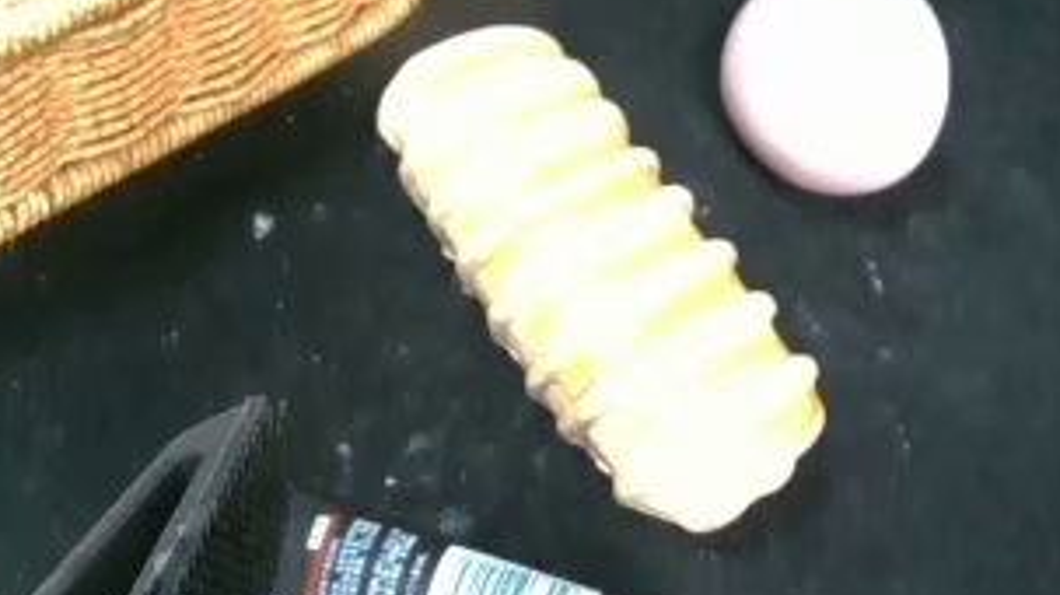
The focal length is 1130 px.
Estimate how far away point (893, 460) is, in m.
0.32
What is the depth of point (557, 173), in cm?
28.3
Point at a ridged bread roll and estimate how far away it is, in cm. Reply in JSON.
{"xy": [676, 390], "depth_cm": 27.2}
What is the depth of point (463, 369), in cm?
29.8
